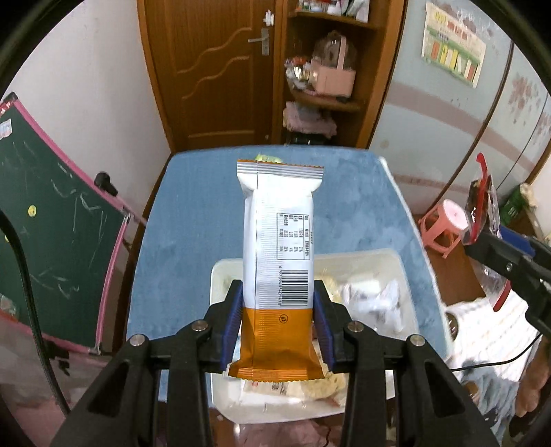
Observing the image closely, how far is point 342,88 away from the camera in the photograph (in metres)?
0.781

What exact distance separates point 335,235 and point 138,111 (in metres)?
1.388

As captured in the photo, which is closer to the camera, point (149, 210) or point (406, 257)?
point (406, 257)

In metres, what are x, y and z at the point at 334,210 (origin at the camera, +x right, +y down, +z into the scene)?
(0.145, -0.055, 0.489)

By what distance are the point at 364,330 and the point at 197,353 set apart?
0.215 ft

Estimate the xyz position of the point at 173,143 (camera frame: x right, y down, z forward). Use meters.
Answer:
(-0.841, -0.756, 1.514)

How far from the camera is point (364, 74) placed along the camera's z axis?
0.648 meters

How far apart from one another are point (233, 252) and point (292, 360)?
1.112 ft

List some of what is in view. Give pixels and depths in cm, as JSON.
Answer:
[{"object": "blue-covered tabletop", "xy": [193, 220], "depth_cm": 46.3}, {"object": "white bin", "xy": [396, 261], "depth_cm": 32.6}]

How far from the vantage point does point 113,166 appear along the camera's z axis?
865mm

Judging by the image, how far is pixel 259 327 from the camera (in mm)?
100

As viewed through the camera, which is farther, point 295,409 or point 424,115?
point 424,115

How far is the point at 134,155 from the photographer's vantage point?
1.053m

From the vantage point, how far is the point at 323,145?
1152mm

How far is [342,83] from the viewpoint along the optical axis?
75.9 cm

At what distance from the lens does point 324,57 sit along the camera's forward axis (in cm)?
70.0

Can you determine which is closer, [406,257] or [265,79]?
[406,257]

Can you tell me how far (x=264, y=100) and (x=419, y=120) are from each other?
3.343ft
